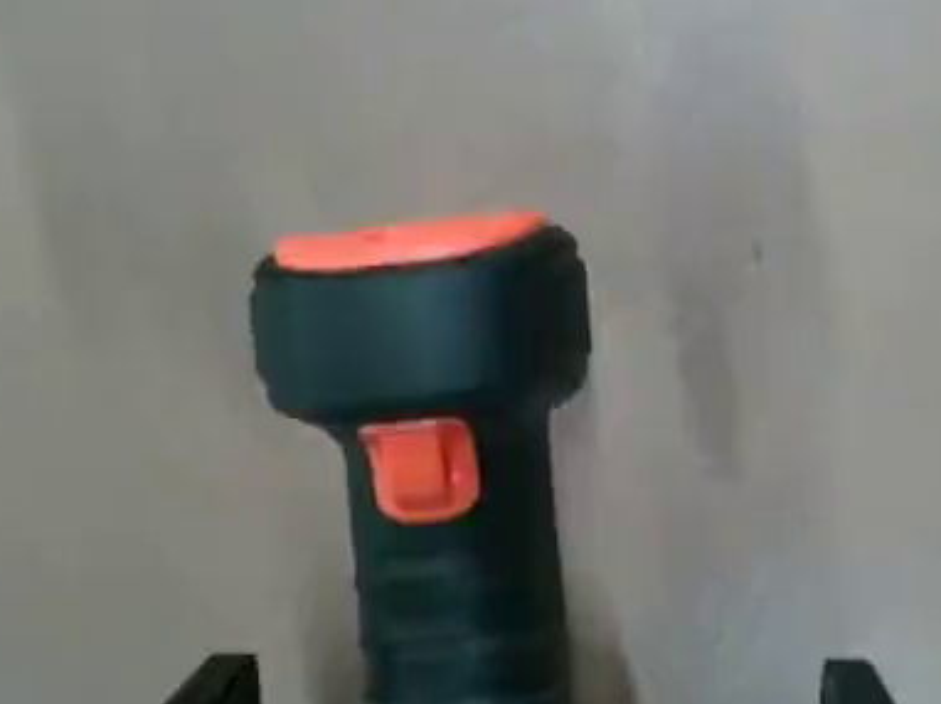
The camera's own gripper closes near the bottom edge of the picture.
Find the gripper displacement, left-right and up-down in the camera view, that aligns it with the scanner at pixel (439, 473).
left: 1.2 cm, up: 3.9 cm
